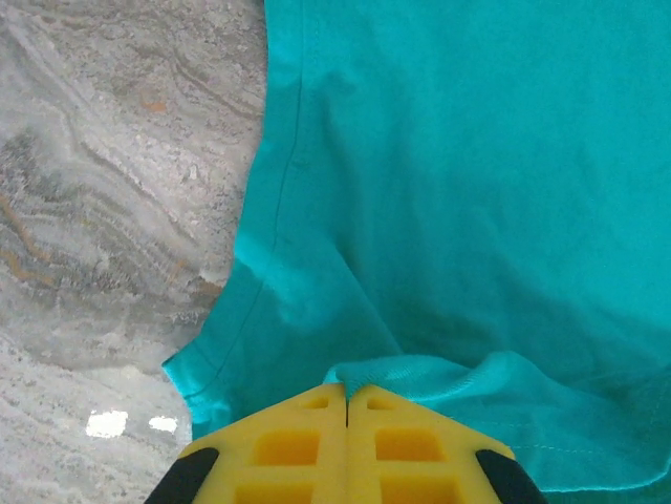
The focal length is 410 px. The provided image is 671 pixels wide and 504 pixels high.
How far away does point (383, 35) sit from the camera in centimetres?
18.1

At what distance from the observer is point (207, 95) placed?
171mm

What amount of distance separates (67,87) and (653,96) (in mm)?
283

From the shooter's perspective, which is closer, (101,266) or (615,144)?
(101,266)

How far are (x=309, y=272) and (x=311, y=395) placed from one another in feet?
0.334

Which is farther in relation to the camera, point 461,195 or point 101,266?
point 461,195

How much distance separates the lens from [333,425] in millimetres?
70

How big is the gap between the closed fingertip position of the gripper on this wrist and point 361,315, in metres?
0.094

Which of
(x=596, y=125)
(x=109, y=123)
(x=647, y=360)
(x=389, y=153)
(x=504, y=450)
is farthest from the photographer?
(x=647, y=360)

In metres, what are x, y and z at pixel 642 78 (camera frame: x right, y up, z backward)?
(0.161, 0.093, -0.217)

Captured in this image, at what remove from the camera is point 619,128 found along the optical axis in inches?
8.60

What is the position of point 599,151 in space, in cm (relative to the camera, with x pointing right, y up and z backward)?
(13.8, 5.4, -21.7)

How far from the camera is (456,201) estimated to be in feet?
0.665

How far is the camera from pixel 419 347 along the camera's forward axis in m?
0.206

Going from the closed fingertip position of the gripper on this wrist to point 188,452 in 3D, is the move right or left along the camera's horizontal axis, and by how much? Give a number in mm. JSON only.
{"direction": "left", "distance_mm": 25}

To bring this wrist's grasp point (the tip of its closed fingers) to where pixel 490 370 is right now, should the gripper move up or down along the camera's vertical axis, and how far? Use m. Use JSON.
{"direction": "down", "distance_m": 0.024}

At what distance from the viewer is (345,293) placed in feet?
0.607

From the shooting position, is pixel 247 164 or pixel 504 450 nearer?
pixel 504 450

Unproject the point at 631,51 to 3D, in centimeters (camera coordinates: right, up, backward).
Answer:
(15.2, 10.5, -21.3)

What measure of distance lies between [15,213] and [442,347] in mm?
198

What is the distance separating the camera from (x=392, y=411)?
0.076 metres

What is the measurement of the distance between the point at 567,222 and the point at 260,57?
175mm

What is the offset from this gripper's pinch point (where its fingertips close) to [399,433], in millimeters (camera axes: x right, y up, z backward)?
(9, 4, 22)

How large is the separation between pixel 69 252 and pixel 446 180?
0.555 ft

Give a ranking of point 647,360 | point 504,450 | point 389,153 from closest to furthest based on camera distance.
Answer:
point 504,450 < point 389,153 < point 647,360

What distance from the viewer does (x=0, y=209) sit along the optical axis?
0.523ft

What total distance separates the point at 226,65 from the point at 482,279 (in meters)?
0.157
